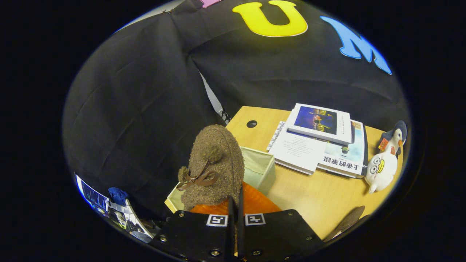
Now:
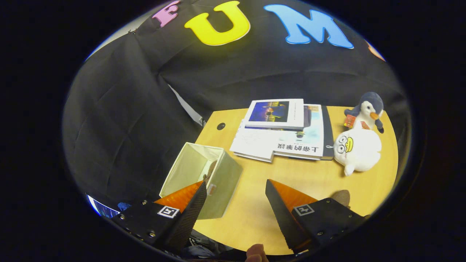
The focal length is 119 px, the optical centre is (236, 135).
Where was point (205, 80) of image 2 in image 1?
[243, 70]
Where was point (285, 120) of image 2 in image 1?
[334, 132]
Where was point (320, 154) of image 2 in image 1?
[359, 172]
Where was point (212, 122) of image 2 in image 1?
[241, 117]
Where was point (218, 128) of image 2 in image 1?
[248, 125]
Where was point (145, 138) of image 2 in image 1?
[159, 122]
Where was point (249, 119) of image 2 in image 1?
[295, 123]
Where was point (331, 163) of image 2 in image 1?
[359, 182]
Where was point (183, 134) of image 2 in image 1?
[201, 123]
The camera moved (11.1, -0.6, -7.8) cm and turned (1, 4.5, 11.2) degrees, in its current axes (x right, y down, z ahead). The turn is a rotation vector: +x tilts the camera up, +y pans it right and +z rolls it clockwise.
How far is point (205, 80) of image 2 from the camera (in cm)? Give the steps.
In image 1: (243, 70)
Lens distortion: too large to triangulate
Depth ≈ 68.1 cm
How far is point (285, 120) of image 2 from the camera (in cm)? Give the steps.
In image 1: (334, 132)
Lens distortion: too large to triangulate
Depth ≈ 39.6 cm
